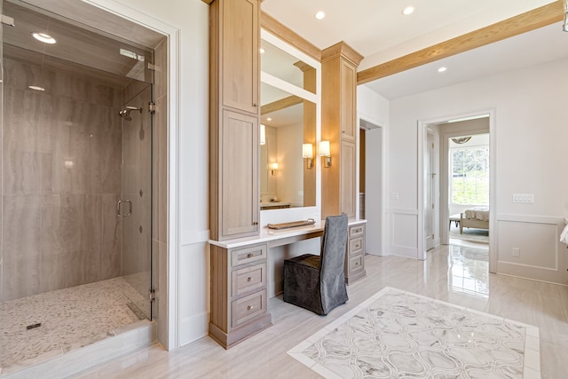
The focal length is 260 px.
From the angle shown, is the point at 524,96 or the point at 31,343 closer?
the point at 31,343

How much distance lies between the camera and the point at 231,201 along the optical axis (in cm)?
235

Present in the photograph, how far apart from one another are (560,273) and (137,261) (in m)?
5.54

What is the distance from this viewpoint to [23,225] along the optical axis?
2.97 m

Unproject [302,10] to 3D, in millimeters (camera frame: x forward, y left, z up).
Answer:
(2854, -200, 1971)

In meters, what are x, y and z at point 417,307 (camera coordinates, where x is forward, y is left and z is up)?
(2.83, -1.46, -1.29)

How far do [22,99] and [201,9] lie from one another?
2.40 meters

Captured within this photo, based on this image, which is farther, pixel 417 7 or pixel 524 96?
pixel 524 96

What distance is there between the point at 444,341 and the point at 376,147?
3633 mm

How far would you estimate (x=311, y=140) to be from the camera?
366cm

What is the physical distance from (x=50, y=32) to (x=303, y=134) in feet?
8.98

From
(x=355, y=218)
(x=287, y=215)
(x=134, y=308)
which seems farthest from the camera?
(x=355, y=218)

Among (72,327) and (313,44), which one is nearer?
(72,327)

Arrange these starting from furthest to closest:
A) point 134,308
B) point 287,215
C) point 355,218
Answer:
point 355,218, point 287,215, point 134,308

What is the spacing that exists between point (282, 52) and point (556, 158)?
4064mm

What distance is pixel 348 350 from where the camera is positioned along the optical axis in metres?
2.08

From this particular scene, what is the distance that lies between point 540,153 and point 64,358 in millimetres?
5832

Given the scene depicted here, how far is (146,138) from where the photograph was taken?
2.61 metres

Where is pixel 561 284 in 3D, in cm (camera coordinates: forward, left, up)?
(356, -380, -130)

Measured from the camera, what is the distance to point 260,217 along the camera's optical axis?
2820 mm

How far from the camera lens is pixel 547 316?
2.65 meters

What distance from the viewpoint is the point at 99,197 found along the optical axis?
11.6 ft

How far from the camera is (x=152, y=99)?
2.38 meters
